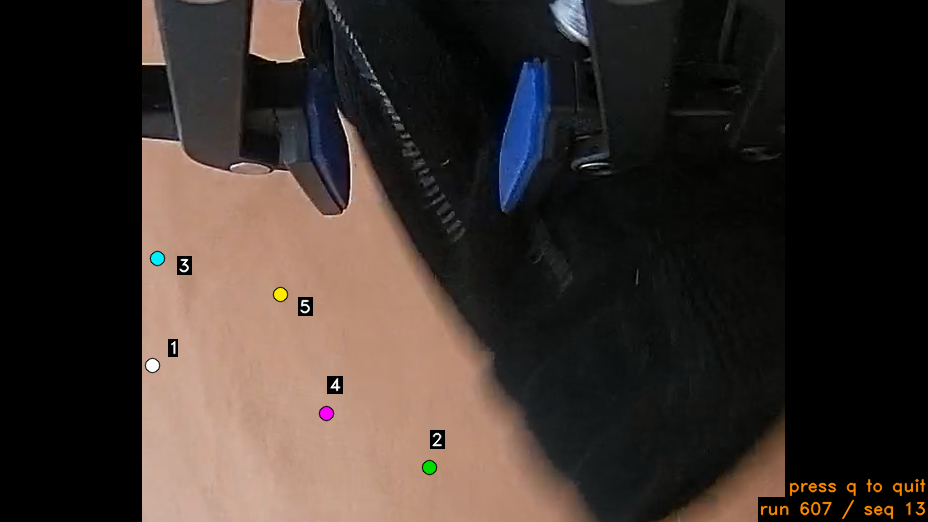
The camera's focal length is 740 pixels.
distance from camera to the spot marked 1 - 60.5cm
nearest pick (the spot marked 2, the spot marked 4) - the spot marked 2
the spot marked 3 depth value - 55.0cm
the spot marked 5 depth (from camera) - 36.5cm
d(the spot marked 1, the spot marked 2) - 42.4cm
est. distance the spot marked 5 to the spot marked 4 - 6.8cm
